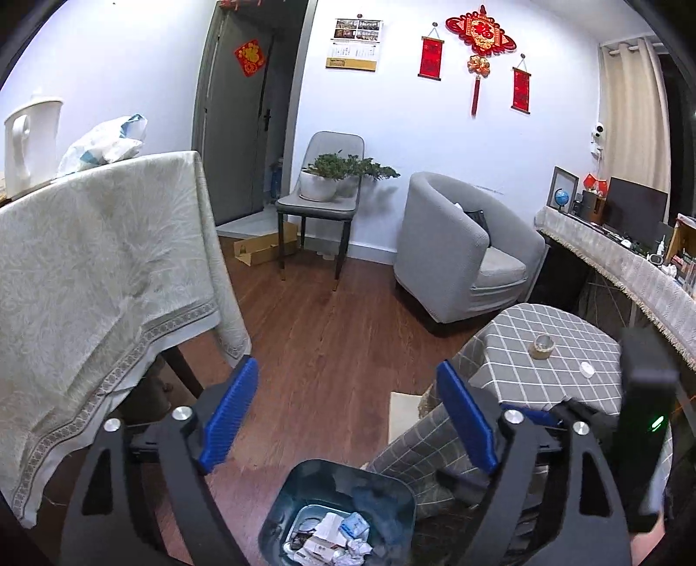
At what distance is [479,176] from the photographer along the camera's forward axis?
1.433 m

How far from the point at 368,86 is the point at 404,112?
28.1 centimetres

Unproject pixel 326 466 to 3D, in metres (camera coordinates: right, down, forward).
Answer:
(-0.034, 0.310, 0.390)

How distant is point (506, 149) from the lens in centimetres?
130.4

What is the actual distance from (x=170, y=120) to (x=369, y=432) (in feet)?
6.978

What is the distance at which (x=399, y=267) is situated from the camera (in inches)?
52.70

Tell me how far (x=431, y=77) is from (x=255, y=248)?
160.0 centimetres

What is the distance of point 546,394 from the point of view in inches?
9.88

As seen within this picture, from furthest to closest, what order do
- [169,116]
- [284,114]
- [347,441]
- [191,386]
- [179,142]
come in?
[284,114] > [179,142] > [169,116] > [347,441] > [191,386]

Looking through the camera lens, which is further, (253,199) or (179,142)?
(253,199)

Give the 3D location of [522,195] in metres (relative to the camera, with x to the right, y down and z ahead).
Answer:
(1.177, -0.620, 1.420)

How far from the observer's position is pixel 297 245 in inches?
69.52

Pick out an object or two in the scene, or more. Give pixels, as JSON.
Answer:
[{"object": "trash", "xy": [330, 538]}, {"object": "bin", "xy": [278, 513]}]

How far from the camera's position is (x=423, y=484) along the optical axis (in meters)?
0.368

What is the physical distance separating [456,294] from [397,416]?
534mm

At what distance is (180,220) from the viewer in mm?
317

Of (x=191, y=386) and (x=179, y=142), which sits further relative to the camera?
(x=179, y=142)

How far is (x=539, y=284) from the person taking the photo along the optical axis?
1416 mm
